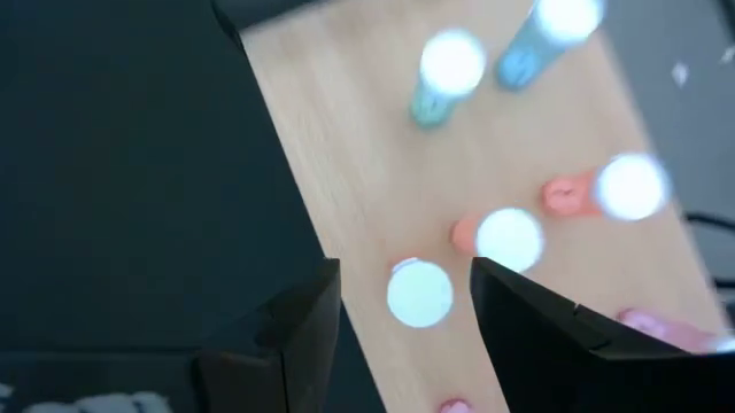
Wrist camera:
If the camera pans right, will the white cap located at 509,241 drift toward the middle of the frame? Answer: Yes.
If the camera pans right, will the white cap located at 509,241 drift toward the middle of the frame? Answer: Yes.
